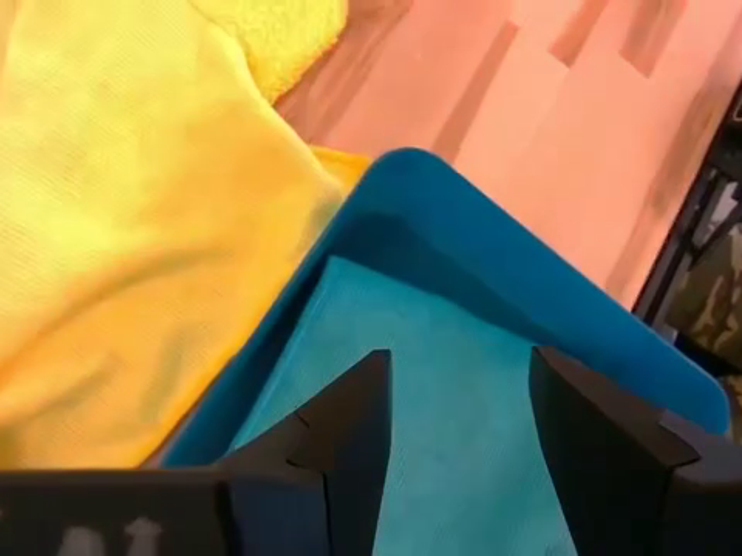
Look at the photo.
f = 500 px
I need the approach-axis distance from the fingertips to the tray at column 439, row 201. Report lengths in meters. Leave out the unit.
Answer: 0.105
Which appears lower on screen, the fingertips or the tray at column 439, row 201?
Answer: the fingertips
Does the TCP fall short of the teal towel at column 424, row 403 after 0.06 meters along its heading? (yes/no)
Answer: yes
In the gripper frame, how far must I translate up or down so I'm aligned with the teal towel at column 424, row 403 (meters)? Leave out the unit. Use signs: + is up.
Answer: -0.079
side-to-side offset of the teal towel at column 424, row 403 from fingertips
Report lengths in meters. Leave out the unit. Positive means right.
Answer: -0.005
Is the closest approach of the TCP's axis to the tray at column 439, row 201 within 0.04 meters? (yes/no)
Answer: yes
